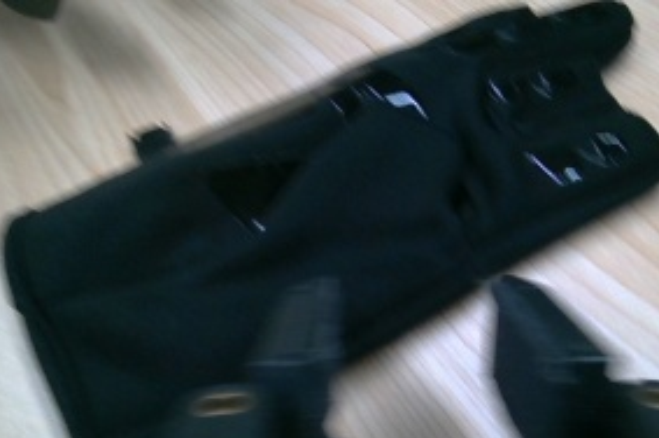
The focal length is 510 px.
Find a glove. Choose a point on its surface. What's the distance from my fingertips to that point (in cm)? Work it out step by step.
Where the fingertips would meet: at (409, 308), depth ~ 11.2 cm
Glove: at (436, 164), depth ~ 15.1 cm
Forward = object depth - fingertip depth = 15.1 - 11.2 = 3.9 cm
Right of the fingertips ~ 1.1 cm
Down from the fingertips ~ -4.1 cm
Distance = sqrt(forward**2 + right**2 + down**2) = sqrt(3.9**2 + 1.1**2 + (-4.1)**2) = 5.8 cm
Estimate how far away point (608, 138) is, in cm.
16.3
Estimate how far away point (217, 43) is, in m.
0.199
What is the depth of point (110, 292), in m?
0.120
